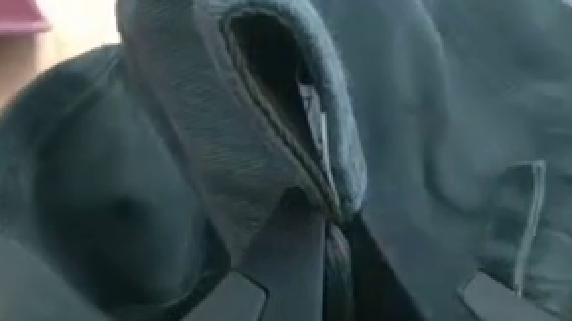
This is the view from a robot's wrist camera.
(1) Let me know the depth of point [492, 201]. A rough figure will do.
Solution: 19 cm.
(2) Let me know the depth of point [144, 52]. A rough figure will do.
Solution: 12 cm.
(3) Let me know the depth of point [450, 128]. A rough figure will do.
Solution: 19 cm.
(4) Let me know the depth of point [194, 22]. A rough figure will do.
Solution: 11 cm.
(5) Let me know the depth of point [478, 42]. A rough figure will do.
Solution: 20 cm.
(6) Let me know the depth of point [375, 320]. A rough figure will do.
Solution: 8 cm.
